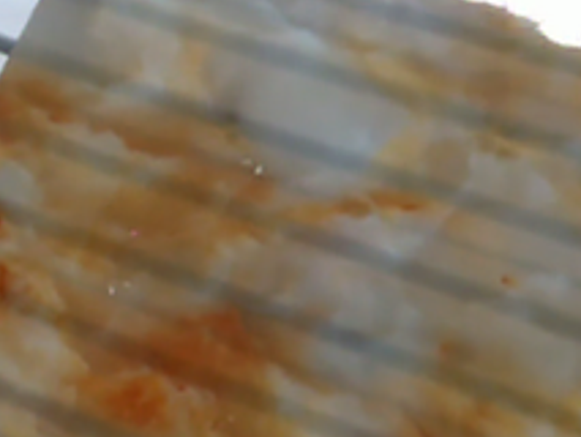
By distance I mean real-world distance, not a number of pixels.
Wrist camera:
Pixel (x=366, y=34) and pixel (x=200, y=307) are 15.8 cm apart.
Pixel (x=475, y=203) lies at a distance from pixel (x=55, y=203) of about 19.2 cm.
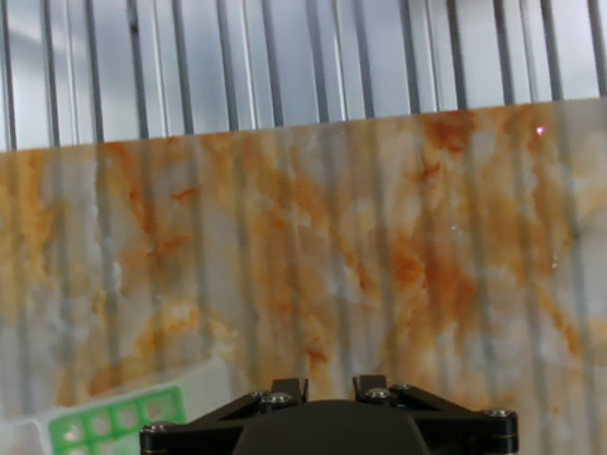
Pixel (x=464, y=46) and pixel (x=55, y=119) are 37.1 cm apart.
Pixel (x=588, y=244) lies at a distance from pixel (x=320, y=27) of about 30.0 cm.
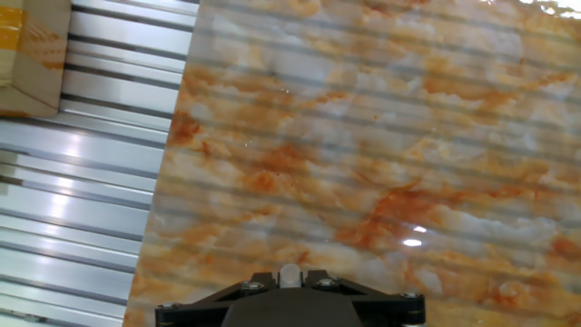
Pixel (x=93, y=274) and pixel (x=379, y=210) are 37.1 cm apart.
Pixel (x=427, y=184) lies at a distance from pixel (x=235, y=94) of about 27.6 cm.
